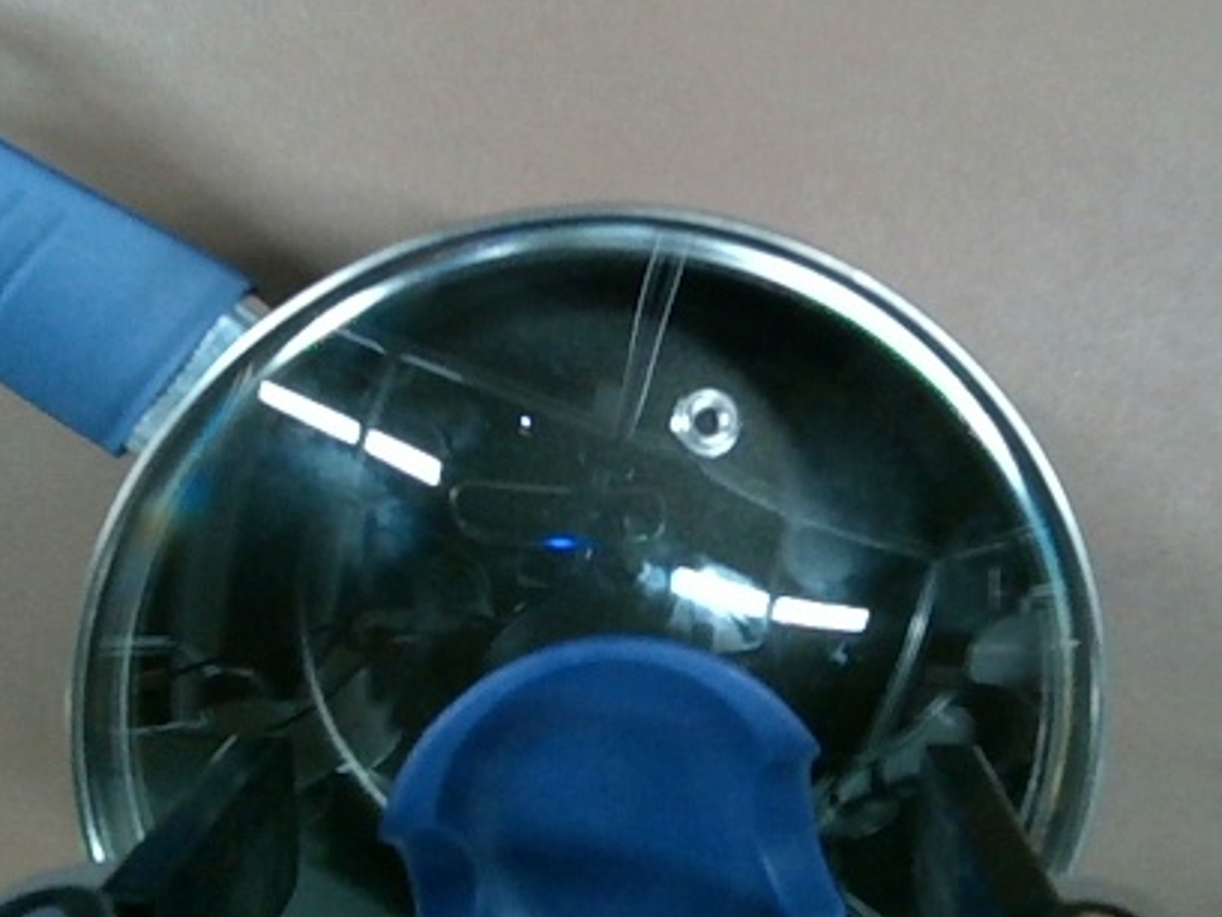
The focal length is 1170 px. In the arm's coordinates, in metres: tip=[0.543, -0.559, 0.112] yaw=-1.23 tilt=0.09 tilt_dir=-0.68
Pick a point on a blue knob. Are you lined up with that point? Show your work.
Blue knob: pixel (609, 861)
Spot straight below the gripper: (607, 817)
Gap right in the picture ~ 0.000 m
Gap up in the picture ~ -0.001 m
Picture right, in the arm's axes = (cos(yaw), sin(yaw)) = (cos(-1.23), sin(-1.23)) = (0.334, -0.942)
Picture up, in the arm's axes = (-sin(yaw), cos(yaw)) = (0.942, 0.334)
Move = gap right * picture right + gap up * picture up = 0.000 * (0.334, -0.942) + (-0.001) * (0.942, 0.334) = (-0.001, 0.000) m
Target = tip + move = (0.543, -0.559) + (-0.001, 0.000) = (0.542, -0.559) m
Length of the move = sqrt((-0.001)**2 + 0.000**2) = 0.001 m
Lined up (within 0.02 m)? 0.001 < 0.02, so yes
